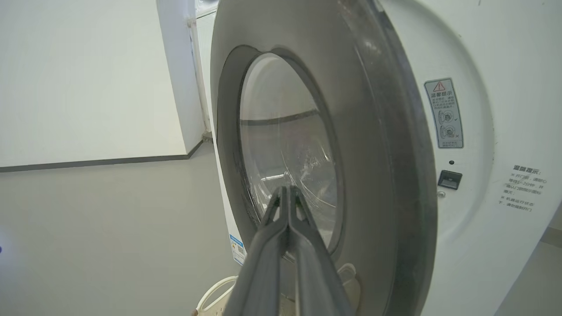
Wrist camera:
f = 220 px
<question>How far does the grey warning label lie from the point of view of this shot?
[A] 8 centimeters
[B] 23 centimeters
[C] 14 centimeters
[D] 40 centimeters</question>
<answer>B</answer>
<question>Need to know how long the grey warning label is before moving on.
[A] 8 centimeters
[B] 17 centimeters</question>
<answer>A</answer>
